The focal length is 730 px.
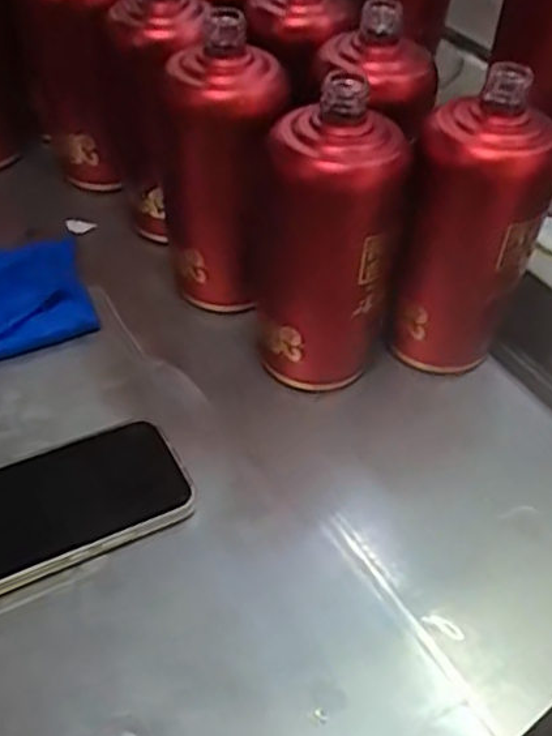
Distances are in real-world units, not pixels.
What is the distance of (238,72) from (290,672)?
0.338 m

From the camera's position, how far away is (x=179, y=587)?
14.82 inches

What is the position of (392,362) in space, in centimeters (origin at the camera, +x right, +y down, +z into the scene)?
(8.0, -0.4, 50.2)

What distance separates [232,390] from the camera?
19.09 inches

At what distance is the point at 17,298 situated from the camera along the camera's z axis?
0.505 metres

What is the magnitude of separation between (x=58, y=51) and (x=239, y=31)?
24.8cm

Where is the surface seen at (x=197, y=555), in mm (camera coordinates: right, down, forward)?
(-42, 101, 391)

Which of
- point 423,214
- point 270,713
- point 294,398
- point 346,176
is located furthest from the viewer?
point 294,398

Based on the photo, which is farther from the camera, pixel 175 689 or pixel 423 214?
pixel 423 214

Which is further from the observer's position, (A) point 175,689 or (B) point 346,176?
(B) point 346,176

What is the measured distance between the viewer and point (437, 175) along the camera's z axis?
416 millimetres

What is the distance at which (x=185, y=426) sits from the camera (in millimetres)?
452

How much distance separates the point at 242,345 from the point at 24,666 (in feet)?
0.815

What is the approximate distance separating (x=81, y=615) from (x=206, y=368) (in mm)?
190

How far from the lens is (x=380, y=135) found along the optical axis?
393mm

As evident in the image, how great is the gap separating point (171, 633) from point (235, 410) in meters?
0.156

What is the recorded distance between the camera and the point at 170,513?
0.397 meters

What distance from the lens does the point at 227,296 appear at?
520mm

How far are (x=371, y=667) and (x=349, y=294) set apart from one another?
0.662ft

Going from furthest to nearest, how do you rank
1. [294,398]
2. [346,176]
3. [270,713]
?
1. [294,398]
2. [346,176]
3. [270,713]

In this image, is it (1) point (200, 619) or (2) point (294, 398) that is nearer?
(1) point (200, 619)

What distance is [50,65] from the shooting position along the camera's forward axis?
0.618m

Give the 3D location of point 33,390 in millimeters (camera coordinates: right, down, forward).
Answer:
(-155, 15, 467)
